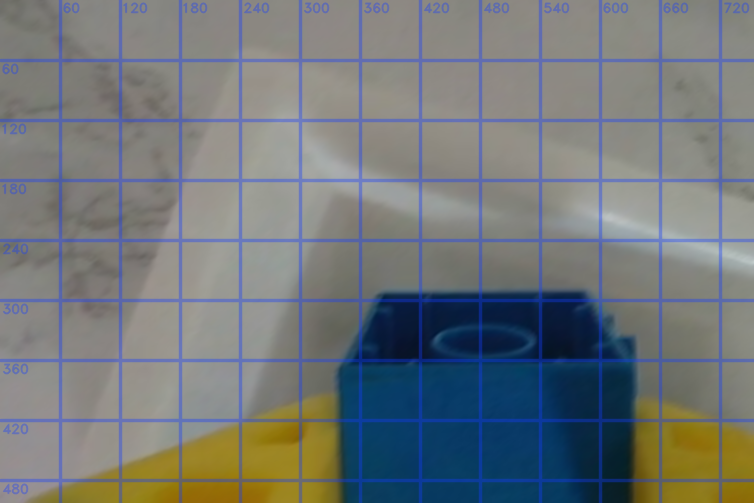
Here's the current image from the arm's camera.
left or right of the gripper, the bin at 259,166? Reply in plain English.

Left, that's it.

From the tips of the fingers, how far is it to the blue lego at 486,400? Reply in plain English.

Looks like 2 centimeters.

